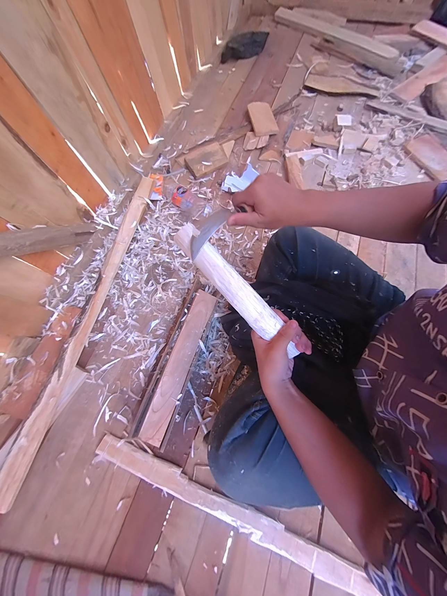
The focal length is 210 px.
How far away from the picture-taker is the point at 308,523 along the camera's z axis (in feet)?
1.53

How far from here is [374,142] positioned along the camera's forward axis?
2.697 ft

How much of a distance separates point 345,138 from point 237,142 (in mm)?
436

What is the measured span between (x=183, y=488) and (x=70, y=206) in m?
0.81

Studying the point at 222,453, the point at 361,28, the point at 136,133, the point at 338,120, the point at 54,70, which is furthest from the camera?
the point at 361,28

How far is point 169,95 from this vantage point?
2.889ft

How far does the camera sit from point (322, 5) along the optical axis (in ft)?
4.01

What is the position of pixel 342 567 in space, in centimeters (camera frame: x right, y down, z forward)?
(23.8, 53.9, 41.5)

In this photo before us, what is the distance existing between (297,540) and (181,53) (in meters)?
1.65

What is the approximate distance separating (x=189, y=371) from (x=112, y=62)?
3.057 ft

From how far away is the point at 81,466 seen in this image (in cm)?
50.8

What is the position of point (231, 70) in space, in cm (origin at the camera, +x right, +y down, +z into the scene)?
(4.2, -117.3, 106.7)

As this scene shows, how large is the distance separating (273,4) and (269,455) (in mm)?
2272

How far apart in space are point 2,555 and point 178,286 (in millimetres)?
714

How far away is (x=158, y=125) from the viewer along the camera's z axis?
856 mm

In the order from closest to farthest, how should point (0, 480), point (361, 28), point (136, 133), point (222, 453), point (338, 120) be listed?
point (222, 453), point (0, 480), point (136, 133), point (338, 120), point (361, 28)

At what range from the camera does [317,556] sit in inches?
16.57

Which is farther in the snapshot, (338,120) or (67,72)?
(338,120)

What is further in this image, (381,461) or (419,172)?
(419,172)

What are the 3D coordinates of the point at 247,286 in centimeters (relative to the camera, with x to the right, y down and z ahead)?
(3.5, -1.7, 30.3)

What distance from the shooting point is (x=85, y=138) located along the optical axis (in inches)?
23.70

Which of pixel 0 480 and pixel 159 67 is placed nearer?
pixel 0 480

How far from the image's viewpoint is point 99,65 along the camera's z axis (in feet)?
1.92
